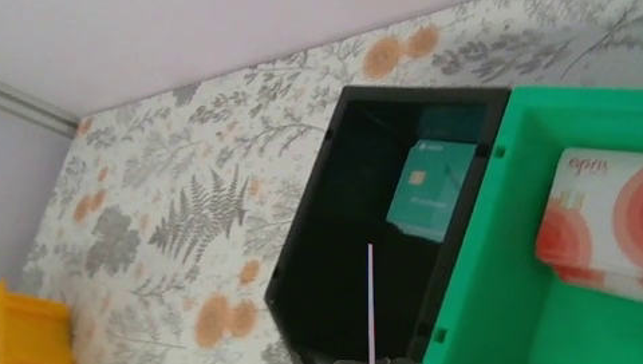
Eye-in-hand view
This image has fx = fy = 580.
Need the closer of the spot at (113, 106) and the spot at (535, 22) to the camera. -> The spot at (535, 22).
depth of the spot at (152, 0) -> ~54.4 cm.
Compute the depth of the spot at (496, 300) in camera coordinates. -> ~26.6 cm.
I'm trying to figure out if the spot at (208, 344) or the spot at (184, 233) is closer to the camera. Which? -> The spot at (208, 344).
